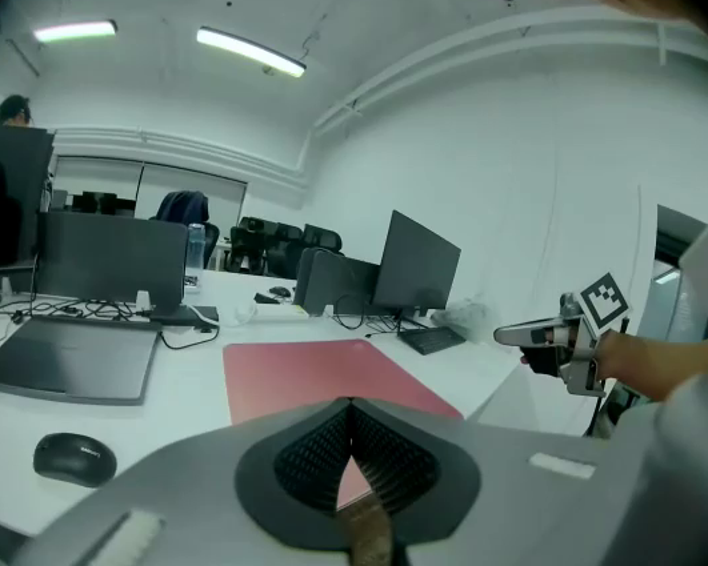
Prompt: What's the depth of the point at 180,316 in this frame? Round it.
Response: 41 centimeters

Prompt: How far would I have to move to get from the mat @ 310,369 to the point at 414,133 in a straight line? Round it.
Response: 230 centimeters

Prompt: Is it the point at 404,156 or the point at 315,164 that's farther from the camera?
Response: The point at 315,164

